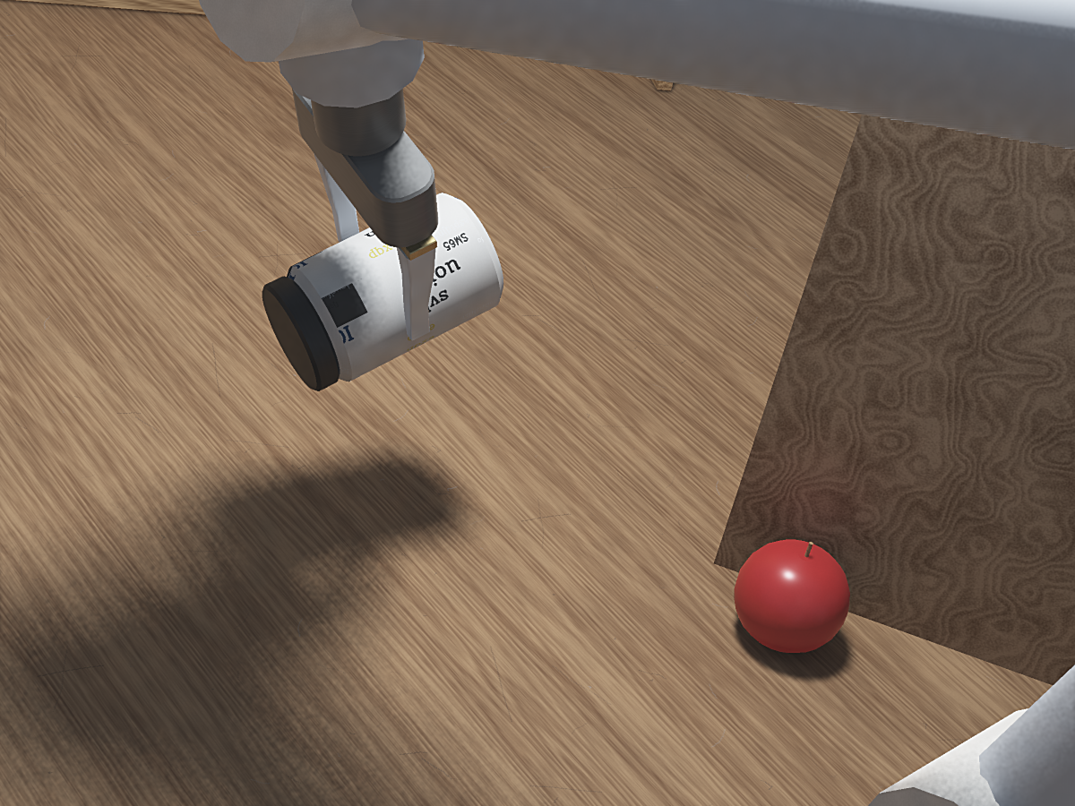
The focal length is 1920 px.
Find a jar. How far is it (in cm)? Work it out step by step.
Pixel: (364, 298)
Opposite edges: (279, 344), (489, 239)
Size in pixels = √((489 - 279)² + (344 - 239)²) = 235 px
Actual size ≈ 13.5 cm
Depth = focal length × actual size / size in pixels = 1920 × 13.5 / 235 = 110.3 cm
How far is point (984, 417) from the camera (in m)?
1.120
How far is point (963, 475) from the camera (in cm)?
114.3
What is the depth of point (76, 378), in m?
1.256
